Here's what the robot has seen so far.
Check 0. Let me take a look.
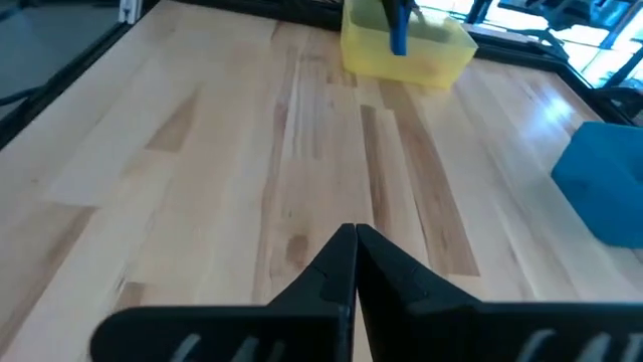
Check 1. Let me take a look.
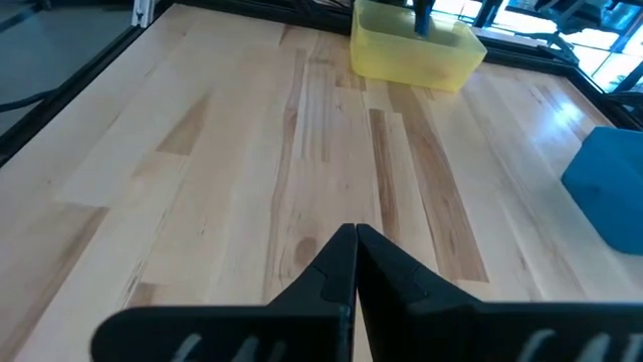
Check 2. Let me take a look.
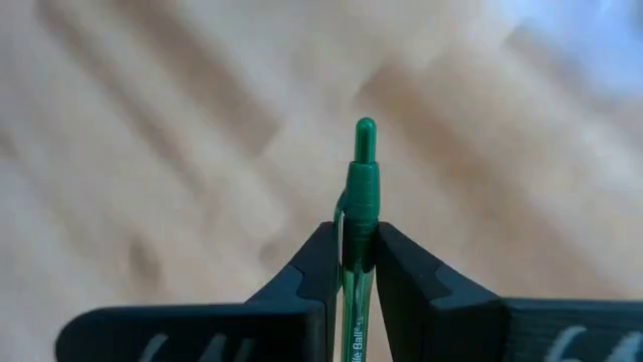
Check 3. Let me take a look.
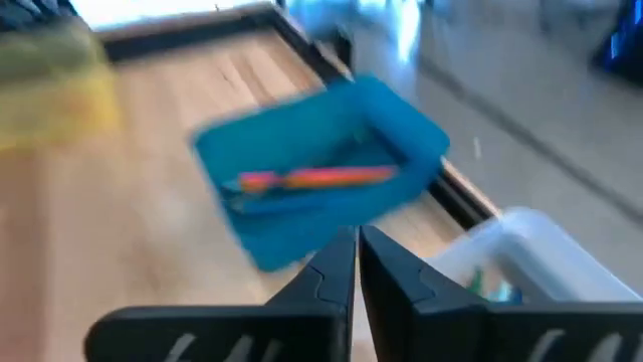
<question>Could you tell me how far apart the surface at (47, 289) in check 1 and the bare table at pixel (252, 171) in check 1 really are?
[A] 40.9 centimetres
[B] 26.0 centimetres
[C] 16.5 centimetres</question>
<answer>[C]</answer>
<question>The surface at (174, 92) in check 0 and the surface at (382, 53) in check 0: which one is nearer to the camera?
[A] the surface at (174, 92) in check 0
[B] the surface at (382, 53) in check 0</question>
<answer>[A]</answer>
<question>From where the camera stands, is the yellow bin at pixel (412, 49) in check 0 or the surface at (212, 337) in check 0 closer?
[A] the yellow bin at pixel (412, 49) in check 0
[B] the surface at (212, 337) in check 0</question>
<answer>[B]</answer>
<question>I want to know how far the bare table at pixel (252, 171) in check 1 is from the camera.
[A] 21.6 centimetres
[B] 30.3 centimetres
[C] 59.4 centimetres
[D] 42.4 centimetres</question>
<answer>[B]</answer>
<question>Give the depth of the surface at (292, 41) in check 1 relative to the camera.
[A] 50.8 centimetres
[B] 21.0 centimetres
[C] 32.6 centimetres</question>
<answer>[A]</answer>
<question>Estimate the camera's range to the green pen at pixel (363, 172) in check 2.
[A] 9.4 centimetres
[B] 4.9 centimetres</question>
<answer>[A]</answer>
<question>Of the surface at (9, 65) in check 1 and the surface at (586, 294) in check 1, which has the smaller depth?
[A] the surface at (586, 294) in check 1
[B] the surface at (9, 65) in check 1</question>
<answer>[A]</answer>
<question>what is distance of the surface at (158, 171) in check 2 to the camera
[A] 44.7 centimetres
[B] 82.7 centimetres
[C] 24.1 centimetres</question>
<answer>[C]</answer>
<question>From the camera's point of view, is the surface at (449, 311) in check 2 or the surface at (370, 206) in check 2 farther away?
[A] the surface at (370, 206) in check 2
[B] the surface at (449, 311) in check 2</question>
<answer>[A]</answer>
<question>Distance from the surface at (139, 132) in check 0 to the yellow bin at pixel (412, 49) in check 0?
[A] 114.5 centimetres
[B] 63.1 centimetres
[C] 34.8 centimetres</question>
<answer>[C]</answer>
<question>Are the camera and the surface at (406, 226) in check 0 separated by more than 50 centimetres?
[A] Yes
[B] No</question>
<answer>[B]</answer>
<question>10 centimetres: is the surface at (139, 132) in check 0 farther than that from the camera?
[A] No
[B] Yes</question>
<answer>[B]</answer>
